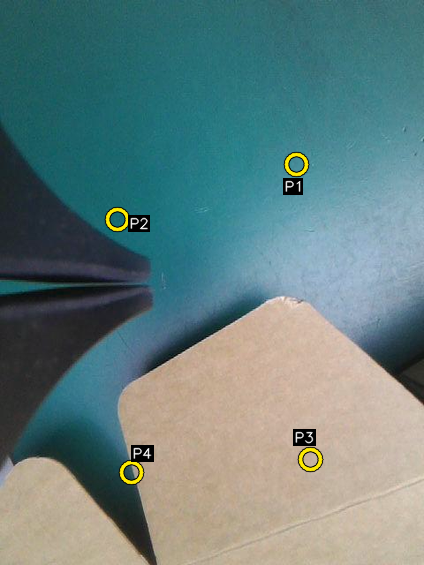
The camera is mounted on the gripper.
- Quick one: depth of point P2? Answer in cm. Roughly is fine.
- Point P2 is at a depth of 28cm.
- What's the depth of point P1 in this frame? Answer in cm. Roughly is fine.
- Point P1 lies at roughly 28cm from the camera.
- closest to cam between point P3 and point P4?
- When point P3 and point P4 are compared by distance to the camera, the closer is point P3.
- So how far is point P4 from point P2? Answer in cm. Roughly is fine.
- The Euclidean distance from point P4 to point P2 measures 16cm.
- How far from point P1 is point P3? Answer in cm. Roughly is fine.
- In the real scene, point P3 and point P1 are separated by 18cm, point to point.
